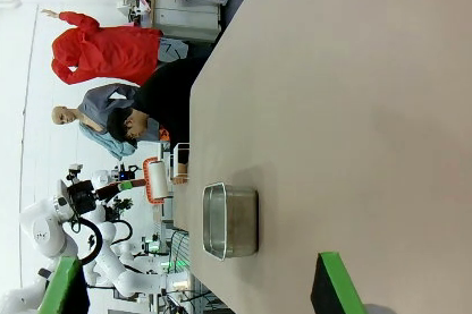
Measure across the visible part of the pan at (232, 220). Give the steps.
Actual span ≈ 11.2 cm
Edge pixels: (230, 185), (230, 257)
Apparent span = 257 - 185 = 72 px
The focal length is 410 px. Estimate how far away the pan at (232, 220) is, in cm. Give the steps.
Depth = focal length × actual span / apparent span = 410 × 11.2 / 72 = 63.8 cm
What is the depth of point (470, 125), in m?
0.234
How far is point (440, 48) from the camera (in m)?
0.260
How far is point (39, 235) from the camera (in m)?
1.053
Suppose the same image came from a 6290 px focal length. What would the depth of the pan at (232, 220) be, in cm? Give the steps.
Depth = focal length × actual span / apparent span = 6290 × 11.2 / 72 = 978.4 cm
